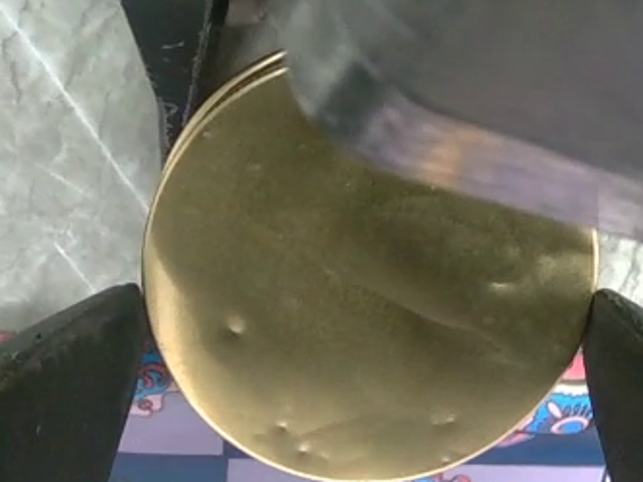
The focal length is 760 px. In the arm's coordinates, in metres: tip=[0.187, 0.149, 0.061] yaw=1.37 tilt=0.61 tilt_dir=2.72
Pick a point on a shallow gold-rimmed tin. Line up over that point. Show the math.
Shallow gold-rimmed tin: at (361, 322)
Where the gripper would land: (356, 306)
Gap right in the image ≈ -0.001 m
Gap up in the image ≈ 0.003 m
Image right, in the arm's axes = (cos(yaw), sin(yaw)) = (cos(1.37), sin(1.37)) = (0.199, 0.980)
Image up, in the arm's axes = (-sin(yaw), cos(yaw)) = (-0.980, 0.199)
Move = gap right × image right + gap up × image up = -0.001 × (0.199, 0.980) + 0.003 × (-0.980, 0.199) = (-0.003, 0.000) m
Goal = tip + move = (0.187, 0.149) + (-0.003, 0.000) = (0.184, 0.149) m
Distance to move = √((-0.003)² + 0.000²) = 0.003 m
Lined up before the move (within 0.02 m)? 0.003 < 0.02, so yes
